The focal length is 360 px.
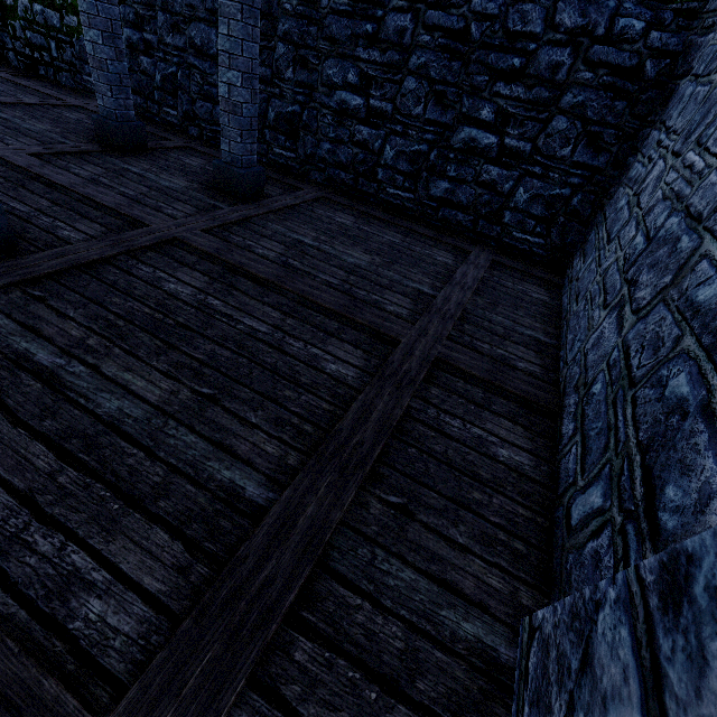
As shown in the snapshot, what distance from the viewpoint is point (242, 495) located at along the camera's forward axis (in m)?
1.81

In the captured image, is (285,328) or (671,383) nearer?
(671,383)

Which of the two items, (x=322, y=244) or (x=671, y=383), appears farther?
(x=322, y=244)

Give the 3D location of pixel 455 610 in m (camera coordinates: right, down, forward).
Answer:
(0.44, 1.13, 1.61)

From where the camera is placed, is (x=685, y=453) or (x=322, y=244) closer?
(x=685, y=453)

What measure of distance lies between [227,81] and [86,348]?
3991mm

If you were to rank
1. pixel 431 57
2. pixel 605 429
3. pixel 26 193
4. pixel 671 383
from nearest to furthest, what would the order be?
1. pixel 671 383
2. pixel 605 429
3. pixel 26 193
4. pixel 431 57

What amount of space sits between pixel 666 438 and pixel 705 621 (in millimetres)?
985

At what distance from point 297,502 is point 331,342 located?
4.74ft

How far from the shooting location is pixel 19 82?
7.98 meters

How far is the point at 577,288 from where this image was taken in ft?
13.9

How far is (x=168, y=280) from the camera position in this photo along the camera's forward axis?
318 cm

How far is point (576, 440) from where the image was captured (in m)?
2.30

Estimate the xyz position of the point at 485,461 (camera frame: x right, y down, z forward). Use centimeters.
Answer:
(82, 66, 232)

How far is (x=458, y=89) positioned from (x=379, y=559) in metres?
6.14

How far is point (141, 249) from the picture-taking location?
138 inches

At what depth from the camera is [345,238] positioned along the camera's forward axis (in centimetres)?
485

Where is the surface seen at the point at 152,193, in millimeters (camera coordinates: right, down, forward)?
(-2679, -2153, 4672)

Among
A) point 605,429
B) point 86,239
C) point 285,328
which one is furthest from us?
point 86,239

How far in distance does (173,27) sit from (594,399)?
9486mm

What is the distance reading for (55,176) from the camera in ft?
14.3

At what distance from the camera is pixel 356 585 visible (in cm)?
161

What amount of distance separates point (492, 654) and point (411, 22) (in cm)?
698
